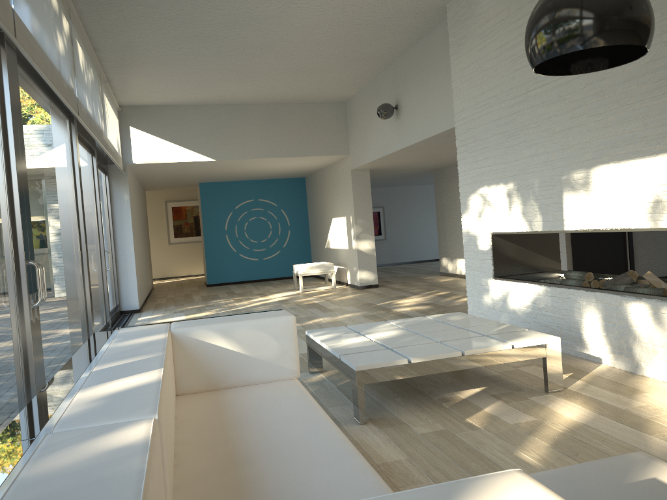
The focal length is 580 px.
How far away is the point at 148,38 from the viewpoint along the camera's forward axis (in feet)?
18.9

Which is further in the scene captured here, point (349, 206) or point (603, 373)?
point (349, 206)

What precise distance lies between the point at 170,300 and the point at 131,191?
207cm

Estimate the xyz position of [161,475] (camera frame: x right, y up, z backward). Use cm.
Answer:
(-34, -47, -116)

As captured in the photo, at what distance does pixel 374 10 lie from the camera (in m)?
5.46

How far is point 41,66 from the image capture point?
3.48 metres

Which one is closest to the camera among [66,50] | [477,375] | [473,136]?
[477,375]

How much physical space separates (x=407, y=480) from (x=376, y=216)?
1210 cm

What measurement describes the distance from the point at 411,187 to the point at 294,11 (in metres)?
9.49

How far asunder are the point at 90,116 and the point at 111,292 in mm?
3245

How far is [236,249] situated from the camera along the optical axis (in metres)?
12.3

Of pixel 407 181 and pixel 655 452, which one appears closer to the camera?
pixel 655 452

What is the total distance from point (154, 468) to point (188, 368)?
1.48 metres

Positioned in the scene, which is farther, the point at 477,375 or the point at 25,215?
the point at 477,375

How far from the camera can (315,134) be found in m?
9.22

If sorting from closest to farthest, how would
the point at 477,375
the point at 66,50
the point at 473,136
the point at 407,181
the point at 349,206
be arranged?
the point at 477,375 < the point at 66,50 < the point at 473,136 < the point at 349,206 < the point at 407,181

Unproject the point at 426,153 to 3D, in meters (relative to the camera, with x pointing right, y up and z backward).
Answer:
(1.28, 1.22, -7.91)

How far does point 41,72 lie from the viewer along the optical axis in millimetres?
3422

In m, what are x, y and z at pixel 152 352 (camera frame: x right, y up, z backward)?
(-0.61, -0.37, -1.93)

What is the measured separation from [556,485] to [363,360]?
5.76 feet

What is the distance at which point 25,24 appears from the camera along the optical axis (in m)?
3.15

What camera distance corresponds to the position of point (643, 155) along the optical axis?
10.9 ft

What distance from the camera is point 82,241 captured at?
4.71 metres
